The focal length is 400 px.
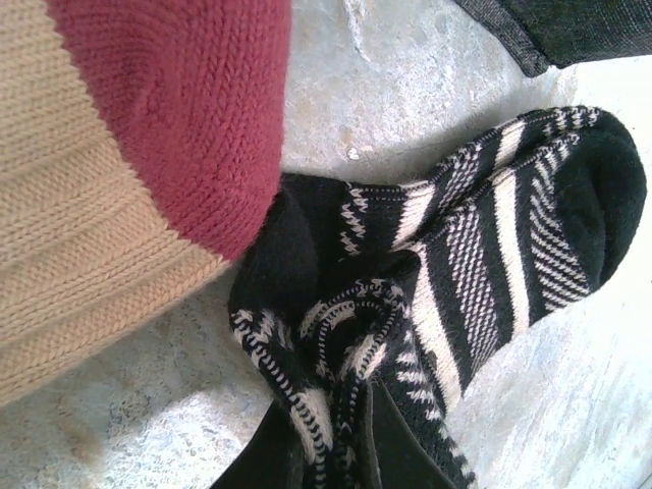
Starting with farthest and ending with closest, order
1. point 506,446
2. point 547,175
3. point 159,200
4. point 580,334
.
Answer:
point 580,334, point 506,446, point 547,175, point 159,200

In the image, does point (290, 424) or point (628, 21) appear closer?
point (290, 424)

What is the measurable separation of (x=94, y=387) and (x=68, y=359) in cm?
2.0

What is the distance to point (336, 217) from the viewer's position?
0.331ft

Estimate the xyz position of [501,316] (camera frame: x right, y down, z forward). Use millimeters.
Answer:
(68, 27, 152)

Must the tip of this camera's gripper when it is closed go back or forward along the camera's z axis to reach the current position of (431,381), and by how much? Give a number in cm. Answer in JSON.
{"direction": "forward", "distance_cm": 3.7}

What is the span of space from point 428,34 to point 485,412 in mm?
161

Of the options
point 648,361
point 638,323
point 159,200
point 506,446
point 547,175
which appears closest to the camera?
point 159,200

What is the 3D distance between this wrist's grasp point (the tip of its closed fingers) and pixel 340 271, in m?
0.028

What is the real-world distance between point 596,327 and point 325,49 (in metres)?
0.246

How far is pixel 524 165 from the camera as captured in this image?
13.2 centimetres

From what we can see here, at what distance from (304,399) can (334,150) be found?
2.41 inches

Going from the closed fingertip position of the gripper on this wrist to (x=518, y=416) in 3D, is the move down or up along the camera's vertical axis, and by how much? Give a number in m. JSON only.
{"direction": "down", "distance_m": 0.056}

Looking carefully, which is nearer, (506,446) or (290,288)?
(290,288)

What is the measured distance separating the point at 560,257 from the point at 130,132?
0.518ft

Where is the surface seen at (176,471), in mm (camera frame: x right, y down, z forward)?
(-36, 55, 97)

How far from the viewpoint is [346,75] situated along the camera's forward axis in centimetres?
10.0

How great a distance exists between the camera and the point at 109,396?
0.084 metres

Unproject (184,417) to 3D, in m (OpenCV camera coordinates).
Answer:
(-0.034, 0.041, 0.095)

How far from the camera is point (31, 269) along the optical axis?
60 millimetres

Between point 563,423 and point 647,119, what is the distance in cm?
18.7

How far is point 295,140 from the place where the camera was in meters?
0.096

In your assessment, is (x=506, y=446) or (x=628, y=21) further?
(x=506, y=446)

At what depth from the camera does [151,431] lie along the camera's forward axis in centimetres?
9.1

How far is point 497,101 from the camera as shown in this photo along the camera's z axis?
13.8 cm

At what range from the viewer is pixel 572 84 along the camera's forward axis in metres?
0.165

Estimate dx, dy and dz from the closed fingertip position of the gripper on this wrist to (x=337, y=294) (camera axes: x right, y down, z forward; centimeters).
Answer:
(0.2, -2.1, 0.0)
